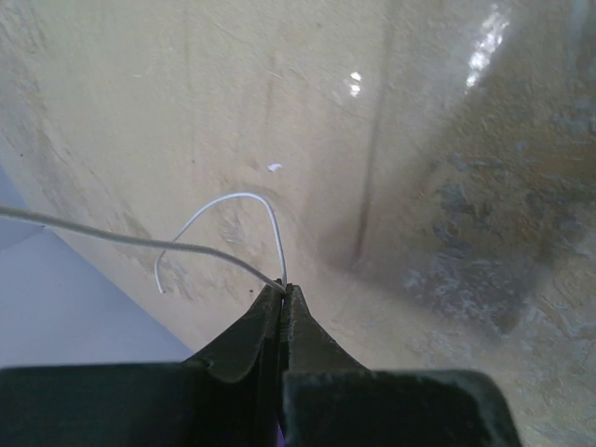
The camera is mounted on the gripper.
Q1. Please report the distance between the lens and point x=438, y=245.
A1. Looks like 4.6 in.

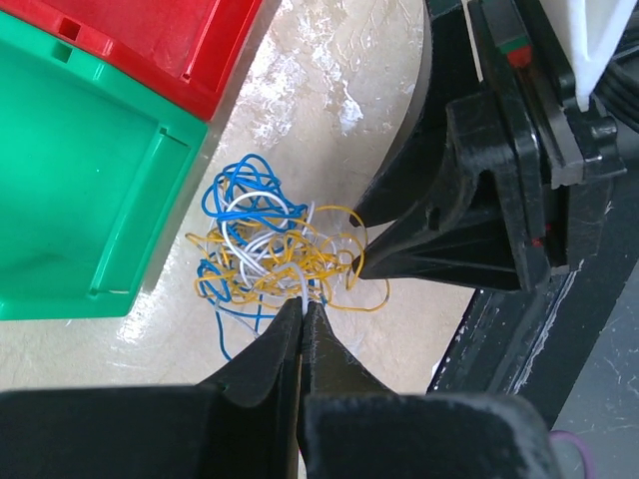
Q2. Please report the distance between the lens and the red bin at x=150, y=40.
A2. Looks like 9.0 in.

